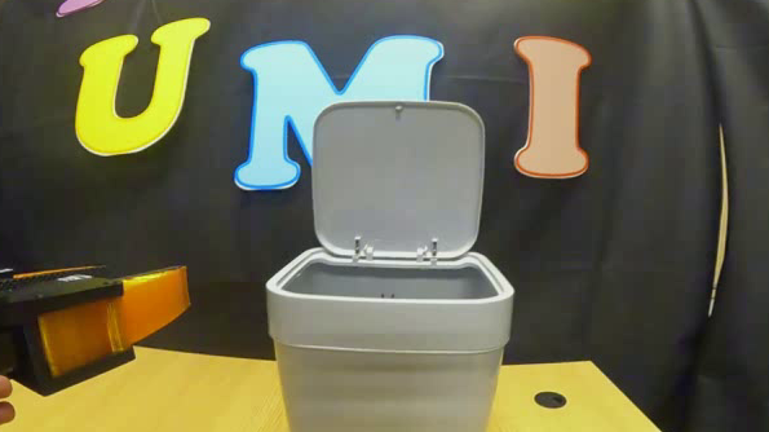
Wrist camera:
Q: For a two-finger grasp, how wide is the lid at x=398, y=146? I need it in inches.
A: 7.2 inches
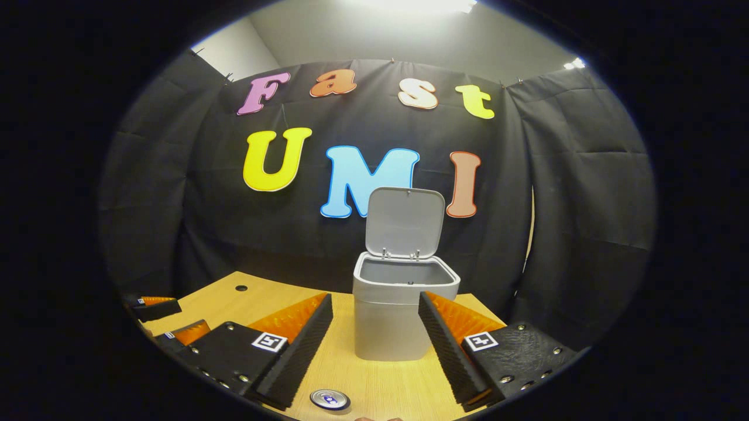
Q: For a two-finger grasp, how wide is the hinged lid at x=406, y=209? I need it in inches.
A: 7.2 inches
